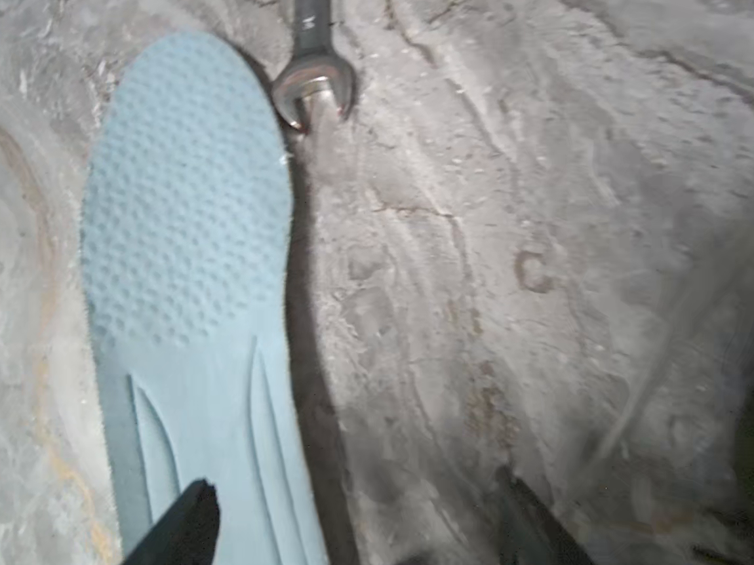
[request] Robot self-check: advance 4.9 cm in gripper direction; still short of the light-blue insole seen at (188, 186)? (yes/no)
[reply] yes
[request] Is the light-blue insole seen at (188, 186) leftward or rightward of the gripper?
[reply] left
